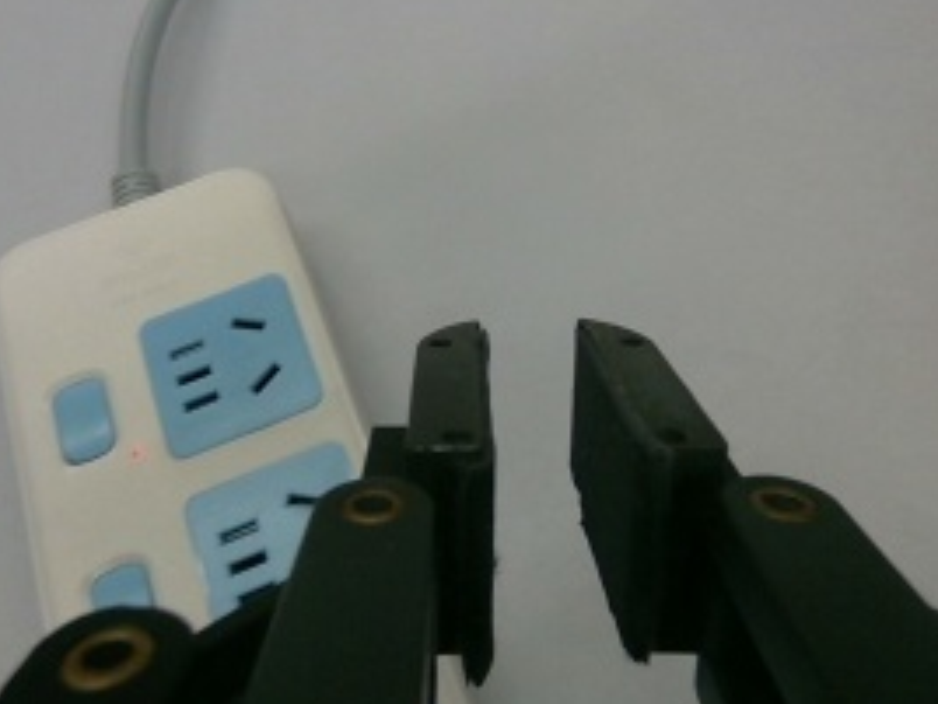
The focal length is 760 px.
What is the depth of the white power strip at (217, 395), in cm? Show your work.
Real size ≈ 7.0 cm
Opposite edges: (19, 467), (335, 353)
Size in the image = √((335 - 19)² + (467 - 353)²) = 336 px
Depth = focal length × real size / size in the image = 760 × 7.0 / 336 = 15.8 cm
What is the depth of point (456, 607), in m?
0.08
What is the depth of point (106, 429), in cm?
16.0
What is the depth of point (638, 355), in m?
0.09
